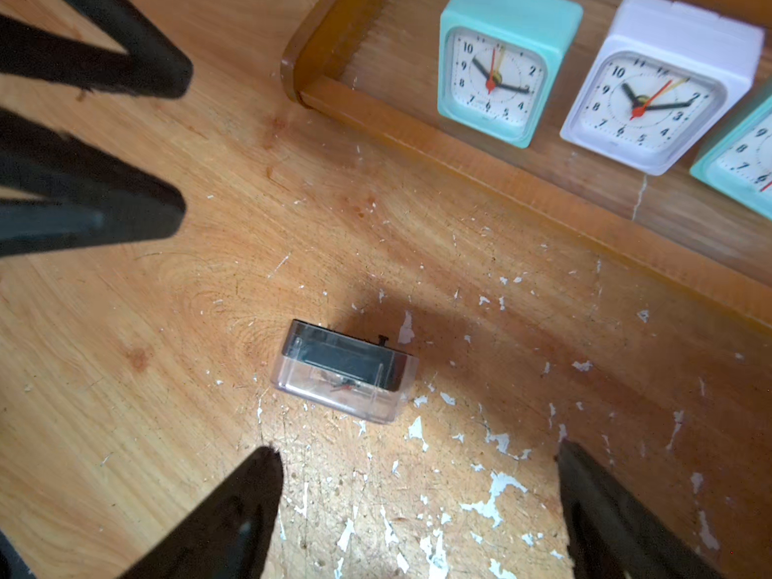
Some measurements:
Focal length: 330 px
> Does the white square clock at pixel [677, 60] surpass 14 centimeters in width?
No
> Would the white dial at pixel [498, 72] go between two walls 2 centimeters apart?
No
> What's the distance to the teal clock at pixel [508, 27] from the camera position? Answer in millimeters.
150
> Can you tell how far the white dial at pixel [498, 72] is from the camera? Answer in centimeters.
16.7
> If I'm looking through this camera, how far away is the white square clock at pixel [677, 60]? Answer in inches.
5.5
